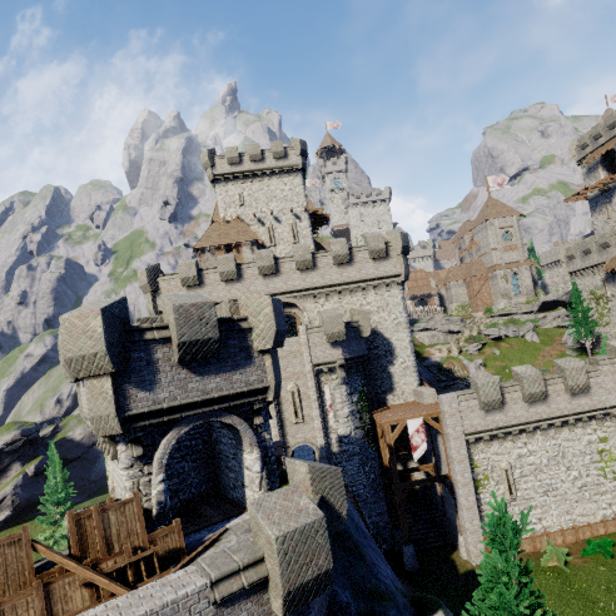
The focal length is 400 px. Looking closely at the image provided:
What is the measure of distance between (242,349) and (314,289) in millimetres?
18946

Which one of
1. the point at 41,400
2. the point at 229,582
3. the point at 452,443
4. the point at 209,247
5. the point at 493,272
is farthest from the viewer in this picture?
the point at 41,400

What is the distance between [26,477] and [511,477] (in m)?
60.8

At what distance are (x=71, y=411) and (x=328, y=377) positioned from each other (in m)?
67.7

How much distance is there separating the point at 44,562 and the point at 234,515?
5.67 m

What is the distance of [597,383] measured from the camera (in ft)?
85.1

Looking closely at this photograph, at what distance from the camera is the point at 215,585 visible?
26.6 feet

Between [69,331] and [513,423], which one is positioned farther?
[513,423]

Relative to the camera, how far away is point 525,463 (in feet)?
84.1

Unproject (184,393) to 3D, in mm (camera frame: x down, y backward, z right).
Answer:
(2715, -12559, -3852)

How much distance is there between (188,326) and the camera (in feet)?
41.0

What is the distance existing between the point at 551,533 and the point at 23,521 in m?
64.2

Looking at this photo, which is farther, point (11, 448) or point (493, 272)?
point (493, 272)

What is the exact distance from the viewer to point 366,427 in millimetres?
28859

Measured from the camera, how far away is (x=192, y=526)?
539 inches

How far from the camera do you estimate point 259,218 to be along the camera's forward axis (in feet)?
150

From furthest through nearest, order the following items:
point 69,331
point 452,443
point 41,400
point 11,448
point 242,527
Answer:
point 41,400, point 11,448, point 452,443, point 242,527, point 69,331

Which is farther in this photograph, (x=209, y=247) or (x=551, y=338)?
(x=551, y=338)

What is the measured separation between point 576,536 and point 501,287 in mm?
49889

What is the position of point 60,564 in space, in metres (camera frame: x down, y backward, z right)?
(6.29, -9.69, -6.05)

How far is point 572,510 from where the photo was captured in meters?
25.4

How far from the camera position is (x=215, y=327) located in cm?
1295

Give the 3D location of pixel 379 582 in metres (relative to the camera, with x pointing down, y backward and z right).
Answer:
(8.87, -12.36, 2.32)
